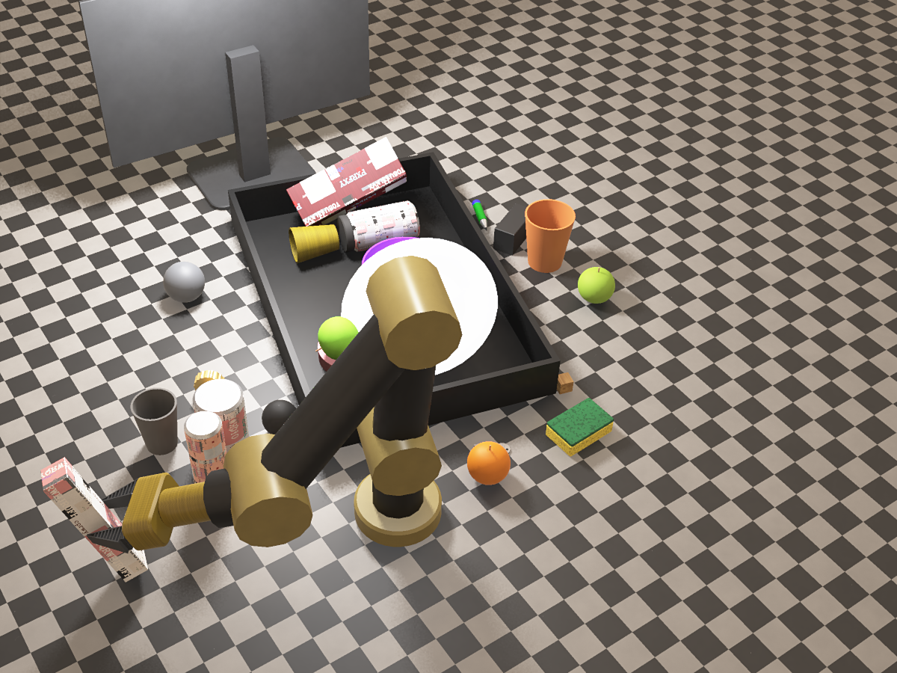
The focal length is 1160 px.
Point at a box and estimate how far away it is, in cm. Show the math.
Location: (89, 514)
Opposite edges: (80, 531), (108, 508)
Apparent span = sqrt((108 - 80)^2 + (531 - 508)^2) = 36 px
True span ≈ 4.6 cm
Depth = focal length * true span / apparent span = 1160 * 4.6 / 36 = 148.2 cm
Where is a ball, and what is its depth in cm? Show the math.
Location: (184, 282)
Opposite edges: (163, 282), (204, 282)
Apparent span = 204 - 163 = 41 px
True span ≈ 6.8 cm
Depth = focal length * true span / apparent span = 1160 * 6.8 / 41 = 192.4 cm
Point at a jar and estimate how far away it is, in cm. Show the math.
Location: (377, 225)
Opposite edges: (338, 234), (417, 219)
Apparent span = sqrt((417 - 338)^2 + (234 - 219)^2) = 80 px
True span ≈ 14.6 cm
Depth = focal length * true span / apparent span = 1160 * 14.6 / 80 = 211.7 cm
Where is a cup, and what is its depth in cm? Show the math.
Location: (548, 233)
Opposite edges: (549, 199), (553, 270)
Apparent span = sqrt((553 - 549)^2 + (270 - 199)^2) = 71 px
True span ≈ 12.9 cm
Depth = focal length * true span / apparent span = 1160 * 12.9 / 71 = 210.8 cm
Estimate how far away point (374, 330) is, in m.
1.405
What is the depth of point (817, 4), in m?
2.868
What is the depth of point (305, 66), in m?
2.193
